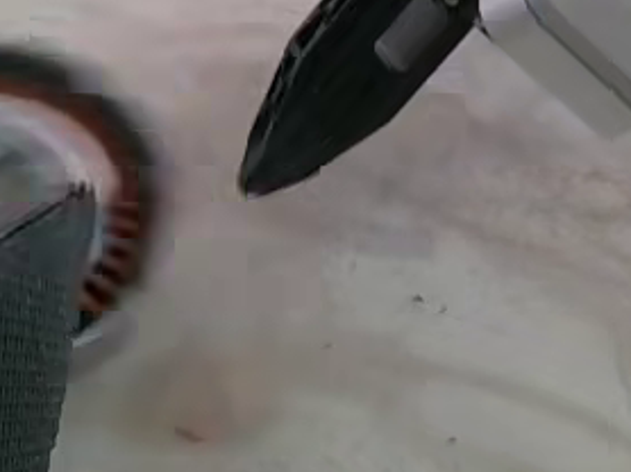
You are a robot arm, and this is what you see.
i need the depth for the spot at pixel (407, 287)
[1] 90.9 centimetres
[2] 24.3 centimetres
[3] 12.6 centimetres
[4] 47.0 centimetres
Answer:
[2]
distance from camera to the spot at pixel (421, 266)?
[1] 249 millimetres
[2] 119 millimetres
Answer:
[1]
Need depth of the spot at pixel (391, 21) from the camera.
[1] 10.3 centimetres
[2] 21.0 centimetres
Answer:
[2]
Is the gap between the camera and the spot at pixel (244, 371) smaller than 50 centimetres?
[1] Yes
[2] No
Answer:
[1]
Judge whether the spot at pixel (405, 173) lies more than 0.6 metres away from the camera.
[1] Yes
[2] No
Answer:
[2]
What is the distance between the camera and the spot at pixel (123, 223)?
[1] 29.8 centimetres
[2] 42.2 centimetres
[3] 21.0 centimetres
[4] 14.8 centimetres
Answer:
[3]
